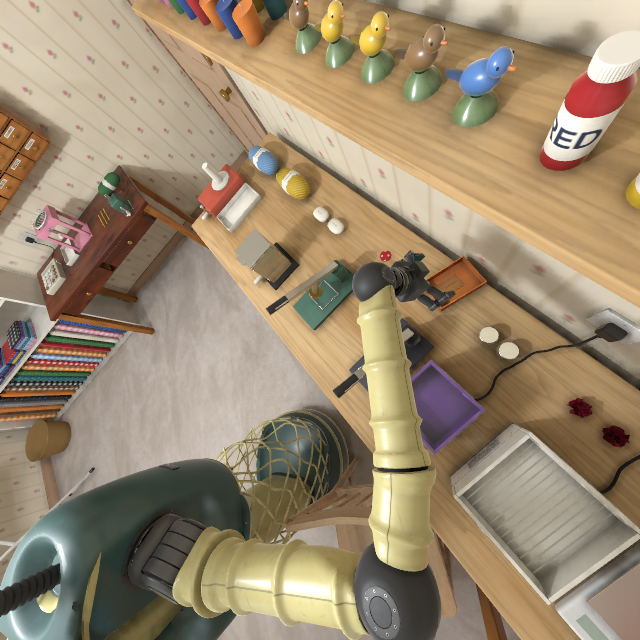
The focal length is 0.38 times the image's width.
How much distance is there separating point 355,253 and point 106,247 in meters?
1.794

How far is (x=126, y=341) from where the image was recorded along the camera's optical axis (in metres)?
2.698

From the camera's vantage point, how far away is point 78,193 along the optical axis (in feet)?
6.456

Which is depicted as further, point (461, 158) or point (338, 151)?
point (338, 151)

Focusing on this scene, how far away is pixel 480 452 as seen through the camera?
2.275ft

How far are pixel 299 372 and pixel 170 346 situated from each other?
1.346 metres

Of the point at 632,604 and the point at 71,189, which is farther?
the point at 71,189

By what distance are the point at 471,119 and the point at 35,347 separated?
314.9 centimetres

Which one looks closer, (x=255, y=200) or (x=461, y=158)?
(x=461, y=158)

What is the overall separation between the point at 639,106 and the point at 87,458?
3.740 m

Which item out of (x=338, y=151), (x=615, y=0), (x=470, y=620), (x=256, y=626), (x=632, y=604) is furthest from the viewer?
(x=256, y=626)

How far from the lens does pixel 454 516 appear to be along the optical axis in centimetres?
70.0

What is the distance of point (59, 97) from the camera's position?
1.613 metres

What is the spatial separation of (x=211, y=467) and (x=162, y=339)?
1970mm

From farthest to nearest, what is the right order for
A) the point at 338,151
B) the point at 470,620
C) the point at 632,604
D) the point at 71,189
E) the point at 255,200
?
the point at 71,189
the point at 470,620
the point at 255,200
the point at 338,151
the point at 632,604

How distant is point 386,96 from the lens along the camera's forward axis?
0.357m

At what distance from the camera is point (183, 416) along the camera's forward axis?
221.5cm

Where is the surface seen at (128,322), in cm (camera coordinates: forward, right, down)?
(256.5, -184.1, 2.4)

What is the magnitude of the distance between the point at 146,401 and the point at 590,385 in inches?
114.18

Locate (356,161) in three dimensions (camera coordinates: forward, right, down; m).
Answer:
(0.884, 0.121, -0.525)

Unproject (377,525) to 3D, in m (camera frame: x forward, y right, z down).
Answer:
(0.375, 0.081, 0.288)

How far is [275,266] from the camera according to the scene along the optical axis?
1005 mm

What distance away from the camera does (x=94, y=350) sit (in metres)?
2.586
